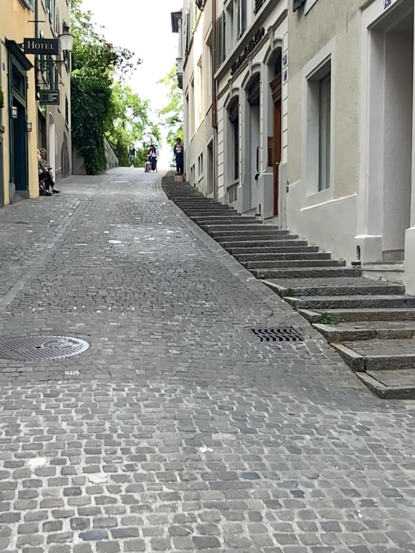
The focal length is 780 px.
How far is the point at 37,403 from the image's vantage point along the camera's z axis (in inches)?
172

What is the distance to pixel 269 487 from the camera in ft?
11.3

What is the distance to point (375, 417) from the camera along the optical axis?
457 centimetres

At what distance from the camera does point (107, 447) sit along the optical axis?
3.81 m

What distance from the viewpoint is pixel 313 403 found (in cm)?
474

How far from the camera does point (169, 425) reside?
417cm

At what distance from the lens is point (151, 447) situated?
3844 millimetres

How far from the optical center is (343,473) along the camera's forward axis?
3.68 metres
